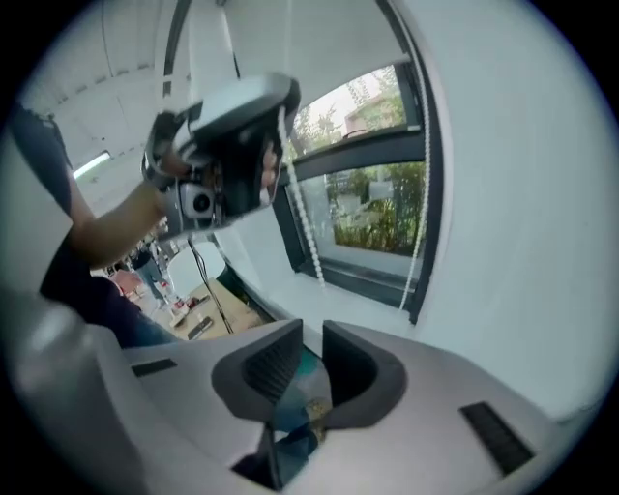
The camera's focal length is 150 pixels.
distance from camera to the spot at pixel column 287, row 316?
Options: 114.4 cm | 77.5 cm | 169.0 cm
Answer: 77.5 cm
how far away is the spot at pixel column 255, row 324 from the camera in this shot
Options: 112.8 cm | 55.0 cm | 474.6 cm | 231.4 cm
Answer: 55.0 cm
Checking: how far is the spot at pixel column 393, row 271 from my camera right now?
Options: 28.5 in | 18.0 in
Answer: 28.5 in
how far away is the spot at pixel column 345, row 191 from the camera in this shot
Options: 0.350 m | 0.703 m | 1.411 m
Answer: 0.703 m
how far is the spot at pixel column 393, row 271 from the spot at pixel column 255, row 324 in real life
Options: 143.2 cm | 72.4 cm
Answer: 72.4 cm
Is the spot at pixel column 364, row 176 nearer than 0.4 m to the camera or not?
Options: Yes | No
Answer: No
